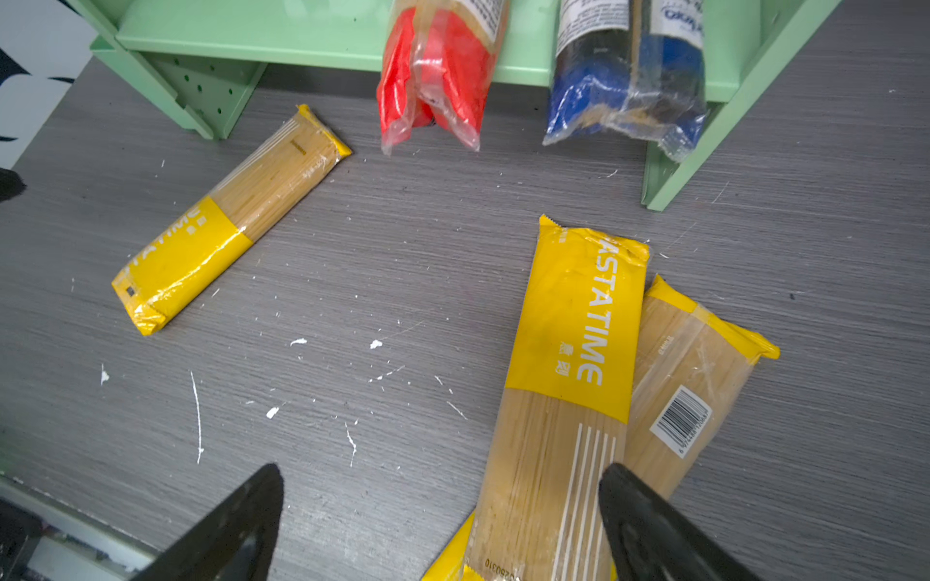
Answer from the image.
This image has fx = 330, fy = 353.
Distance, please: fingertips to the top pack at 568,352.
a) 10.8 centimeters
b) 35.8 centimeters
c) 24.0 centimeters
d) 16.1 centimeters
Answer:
d) 16.1 centimeters
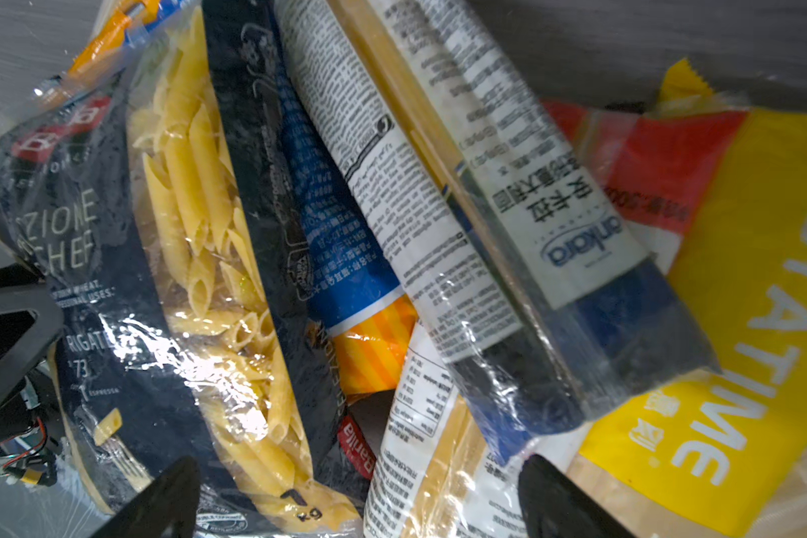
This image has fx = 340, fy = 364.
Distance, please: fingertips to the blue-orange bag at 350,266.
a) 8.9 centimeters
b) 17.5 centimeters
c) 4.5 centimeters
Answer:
a) 8.9 centimeters
